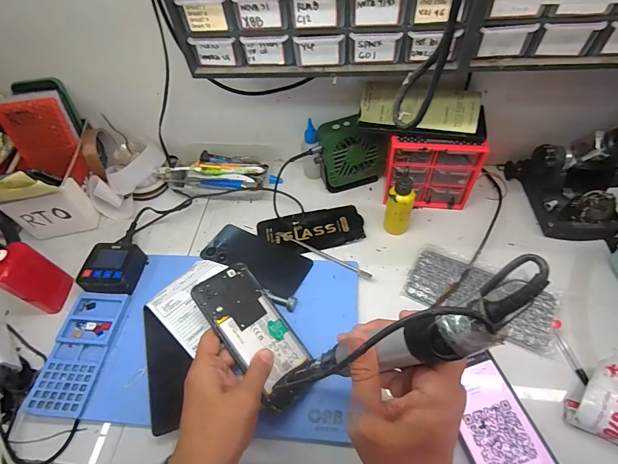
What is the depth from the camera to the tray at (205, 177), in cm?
58.8
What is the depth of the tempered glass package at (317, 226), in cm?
53.2
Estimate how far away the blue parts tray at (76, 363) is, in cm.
43.0
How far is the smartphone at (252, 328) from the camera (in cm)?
38.9
